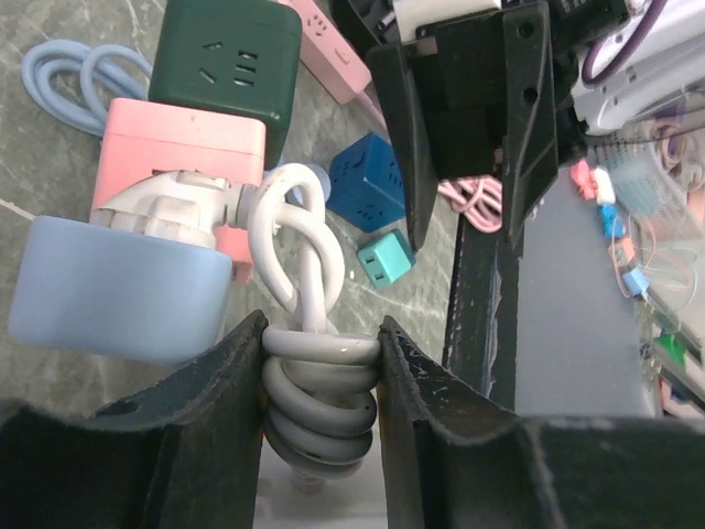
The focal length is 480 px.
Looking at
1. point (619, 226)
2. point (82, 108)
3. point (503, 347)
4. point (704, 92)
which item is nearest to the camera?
point (82, 108)

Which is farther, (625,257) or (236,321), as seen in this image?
(625,257)

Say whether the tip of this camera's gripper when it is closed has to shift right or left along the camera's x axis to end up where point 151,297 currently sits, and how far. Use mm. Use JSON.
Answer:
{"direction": "left", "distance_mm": 47}

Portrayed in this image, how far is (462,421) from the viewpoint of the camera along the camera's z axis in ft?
0.231

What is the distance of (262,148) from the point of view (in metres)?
0.185

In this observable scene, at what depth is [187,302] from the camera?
0.132 m

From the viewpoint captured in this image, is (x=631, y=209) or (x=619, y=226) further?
(x=631, y=209)

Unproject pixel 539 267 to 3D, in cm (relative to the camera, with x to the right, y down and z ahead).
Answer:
(26.7, 0.4, 68.2)

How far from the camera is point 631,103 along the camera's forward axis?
1.663ft

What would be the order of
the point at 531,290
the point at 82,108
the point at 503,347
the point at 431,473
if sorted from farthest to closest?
the point at 531,290, the point at 503,347, the point at 82,108, the point at 431,473

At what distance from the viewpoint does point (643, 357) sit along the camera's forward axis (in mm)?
855

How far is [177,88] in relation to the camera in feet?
0.597

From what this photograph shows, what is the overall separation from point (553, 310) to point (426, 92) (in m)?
0.479

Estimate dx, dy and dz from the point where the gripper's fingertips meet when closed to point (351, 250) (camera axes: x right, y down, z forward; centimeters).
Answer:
(0.7, -3.1, 30.0)

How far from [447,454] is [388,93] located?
0.860ft

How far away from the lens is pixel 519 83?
25.1cm

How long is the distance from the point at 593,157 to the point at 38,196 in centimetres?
94.4

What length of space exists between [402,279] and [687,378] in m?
0.811

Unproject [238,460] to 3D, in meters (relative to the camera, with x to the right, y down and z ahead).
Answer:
(-0.023, 0.039, 0.095)

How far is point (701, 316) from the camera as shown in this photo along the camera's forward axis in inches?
42.02

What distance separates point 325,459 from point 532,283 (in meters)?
0.590

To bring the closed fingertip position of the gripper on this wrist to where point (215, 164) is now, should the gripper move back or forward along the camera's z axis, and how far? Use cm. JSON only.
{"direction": "forward", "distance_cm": 2.7}

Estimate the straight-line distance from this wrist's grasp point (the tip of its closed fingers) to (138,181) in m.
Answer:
0.086

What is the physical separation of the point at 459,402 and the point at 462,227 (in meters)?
0.519

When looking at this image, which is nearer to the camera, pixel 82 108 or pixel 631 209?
pixel 82 108

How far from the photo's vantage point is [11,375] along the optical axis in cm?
25.6

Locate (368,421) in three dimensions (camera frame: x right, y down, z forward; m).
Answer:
(0.004, 0.042, 0.126)
